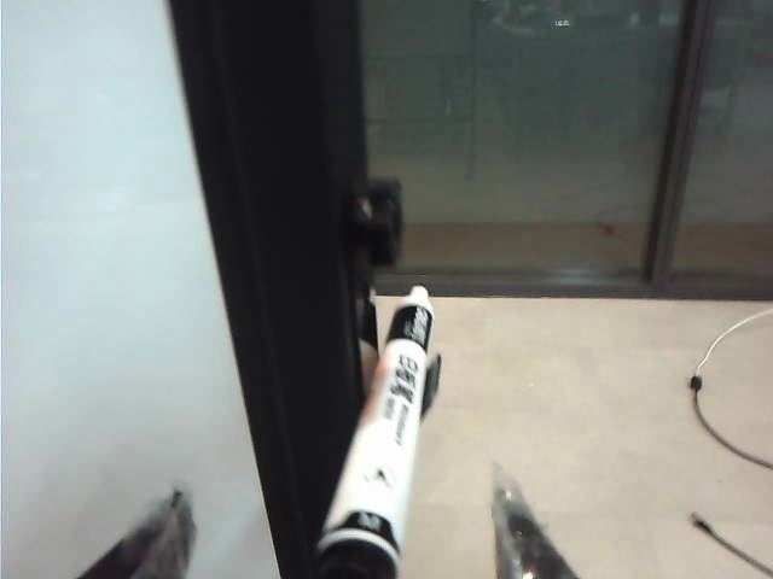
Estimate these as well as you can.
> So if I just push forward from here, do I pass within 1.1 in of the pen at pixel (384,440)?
yes
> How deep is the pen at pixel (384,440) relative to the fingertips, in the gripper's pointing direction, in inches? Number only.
1.0
